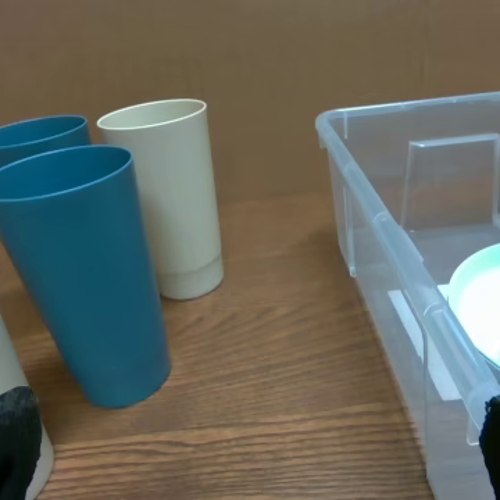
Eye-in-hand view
Of the right or left border of the picture, which does the container at column 468, row 172 sit away from?
left
Cutting the print down the middle and keeping only the right piece, would you still have most of the container at column 468, row 172?
yes
If the blue cup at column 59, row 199 were pushed to the left in the image, would it end up nearer the photo's centre?
no
